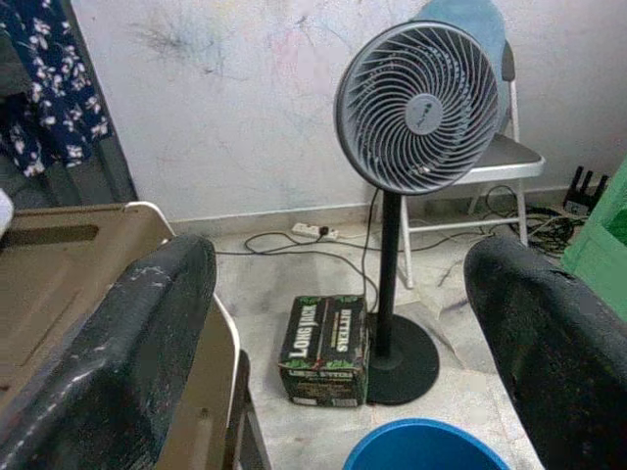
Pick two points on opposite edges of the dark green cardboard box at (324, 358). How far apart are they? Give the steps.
Real size ~ 25.2 cm
Endpoints: (324, 297), (324, 405)
Apparent size = 405 - 297 = 108 px
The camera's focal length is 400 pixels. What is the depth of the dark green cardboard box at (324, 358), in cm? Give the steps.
Depth = focal length * real size / apparent size = 400 * 25.2 / 108 = 93.3 cm
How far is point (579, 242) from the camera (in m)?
1.080
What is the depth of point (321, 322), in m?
0.947
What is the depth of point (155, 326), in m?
0.065
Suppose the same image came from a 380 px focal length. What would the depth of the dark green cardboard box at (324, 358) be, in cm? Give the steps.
Depth = focal length * real size / apparent size = 380 * 25.2 / 108 = 88.7 cm
